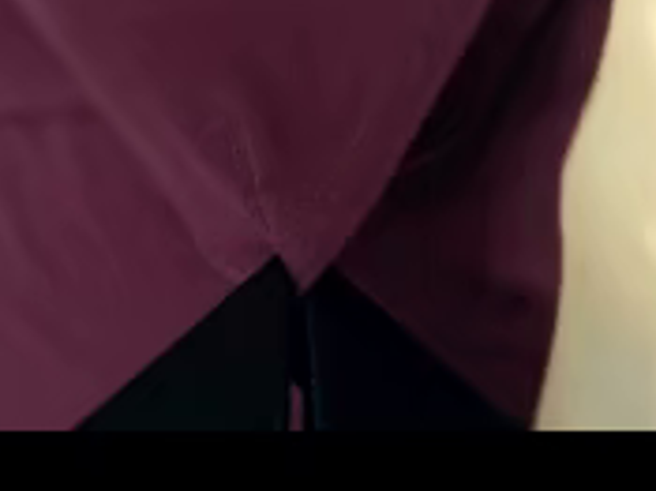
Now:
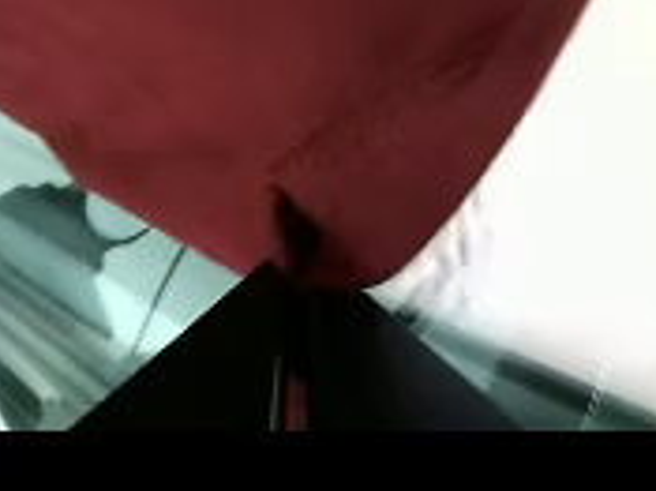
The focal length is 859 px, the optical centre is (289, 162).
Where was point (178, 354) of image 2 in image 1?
on the gripper
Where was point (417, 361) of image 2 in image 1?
on the gripper
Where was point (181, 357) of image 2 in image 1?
on the gripper
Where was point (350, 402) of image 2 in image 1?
on the gripper
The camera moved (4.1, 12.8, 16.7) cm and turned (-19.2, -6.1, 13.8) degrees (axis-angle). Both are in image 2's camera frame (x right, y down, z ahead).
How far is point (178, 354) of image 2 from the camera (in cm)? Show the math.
Match in image 1: it moves with the camera, so can't triangulate
Depth by eye ≈ 13.9 cm
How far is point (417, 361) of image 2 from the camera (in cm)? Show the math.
Match in image 1: it moves with the camera, so can't triangulate
Depth by eye ≈ 14.5 cm
